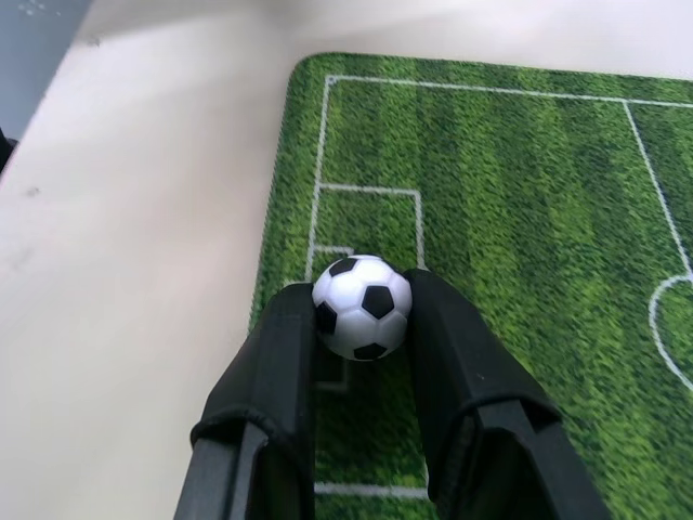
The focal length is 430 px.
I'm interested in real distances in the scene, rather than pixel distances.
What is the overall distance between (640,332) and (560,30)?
137 mm

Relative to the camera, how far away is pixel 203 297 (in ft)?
0.388

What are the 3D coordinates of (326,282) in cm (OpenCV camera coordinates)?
(-0.3, 0.5, 9.0)

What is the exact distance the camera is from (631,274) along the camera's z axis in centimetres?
12.2

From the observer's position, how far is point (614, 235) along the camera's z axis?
128 millimetres

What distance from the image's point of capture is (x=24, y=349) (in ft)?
0.362

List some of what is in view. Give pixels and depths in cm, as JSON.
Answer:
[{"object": "soccer ball", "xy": [363, 307], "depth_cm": 8.5}]

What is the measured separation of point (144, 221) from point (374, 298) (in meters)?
0.082

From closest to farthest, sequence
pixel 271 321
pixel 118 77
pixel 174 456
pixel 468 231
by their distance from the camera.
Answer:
1. pixel 271 321
2. pixel 174 456
3. pixel 468 231
4. pixel 118 77

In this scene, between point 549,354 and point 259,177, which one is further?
point 259,177

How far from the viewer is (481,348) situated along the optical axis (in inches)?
2.71

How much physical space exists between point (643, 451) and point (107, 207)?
0.159 metres

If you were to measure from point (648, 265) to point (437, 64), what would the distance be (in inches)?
3.93

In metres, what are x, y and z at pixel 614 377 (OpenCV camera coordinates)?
(0.070, 0.030, 0.108)

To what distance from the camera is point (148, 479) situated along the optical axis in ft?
0.322

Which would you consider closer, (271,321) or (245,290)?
(271,321)

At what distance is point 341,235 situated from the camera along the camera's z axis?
0.410ft

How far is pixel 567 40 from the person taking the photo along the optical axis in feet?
0.585
